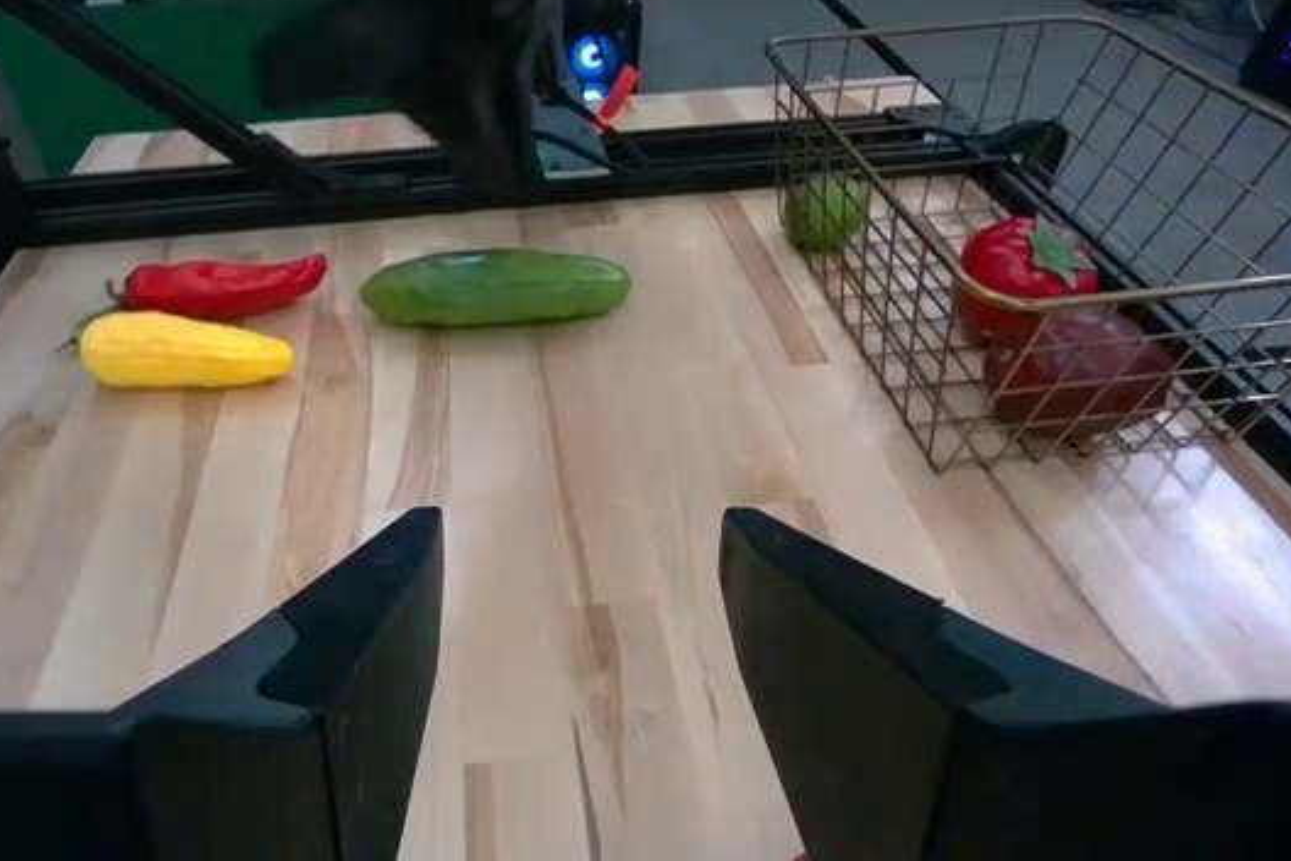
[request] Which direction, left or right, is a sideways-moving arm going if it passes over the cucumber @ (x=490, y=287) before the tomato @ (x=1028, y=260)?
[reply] right
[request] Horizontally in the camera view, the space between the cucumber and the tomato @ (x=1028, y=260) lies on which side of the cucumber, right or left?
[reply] right
